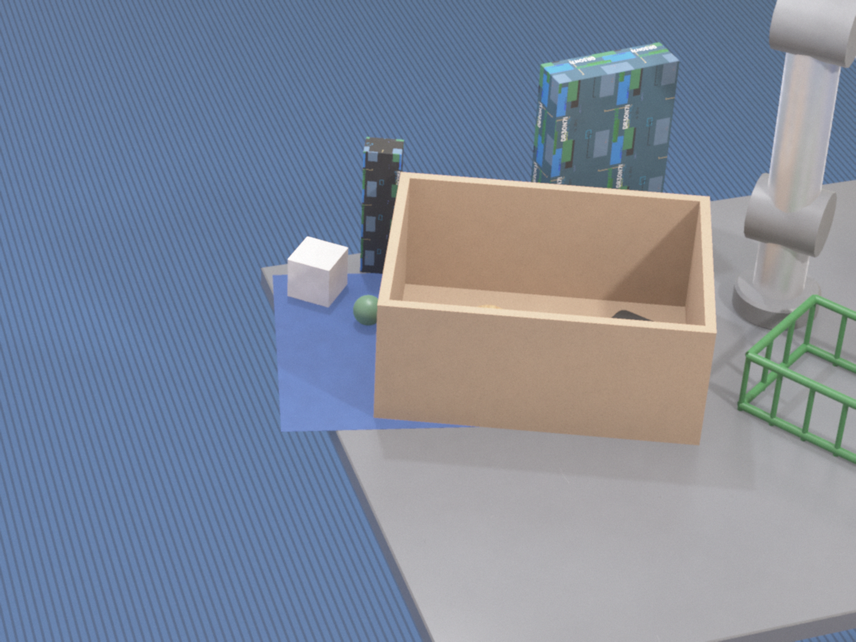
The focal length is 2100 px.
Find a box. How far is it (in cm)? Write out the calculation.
Location: (605, 119)
Edges: (599, 187), (610, 51)
Size in pixels = √((610 − 599)² + (187 − 51)²) = 136 px
Actual size ≈ 18.5 cm
Depth = focal length × actual size ÷ size in pixels = 2100 × 18.5 ÷ 136 = 285.7 cm
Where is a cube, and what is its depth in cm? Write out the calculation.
Location: (317, 272)
Edges: (309, 301), (325, 242)
Size in pixels = √((325 − 309)² + (301 − 242)²) = 61 px
Actual size ≈ 8.1 cm
Depth = focal length × actual size ÷ size in pixels = 2100 × 8.1 ÷ 61 = 278.9 cm
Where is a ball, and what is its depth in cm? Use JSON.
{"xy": [366, 309], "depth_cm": 270.7}
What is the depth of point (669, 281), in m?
2.771
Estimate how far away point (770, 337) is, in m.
2.599
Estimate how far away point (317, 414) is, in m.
2.580
